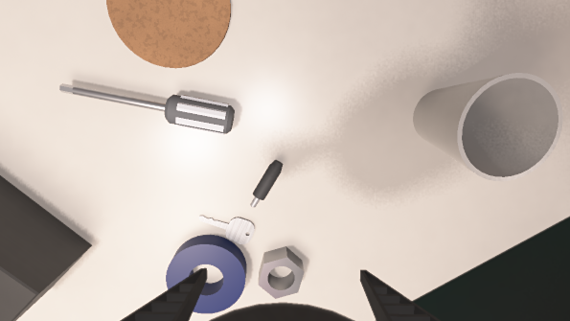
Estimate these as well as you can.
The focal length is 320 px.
Camera-to-plug located at (266, 182) range? Spell it out. -> twenty-eight centimetres
what depth is the key located at (234, 228) at
Spell it out. -> thirty centimetres
I need the depth offset of point (307, 164) relative to the screwdriver located at (173, 108), please. Spell it out. -> four centimetres
Tell me the distance between the camera and point (374, 201). Spell it out. -> thirty centimetres
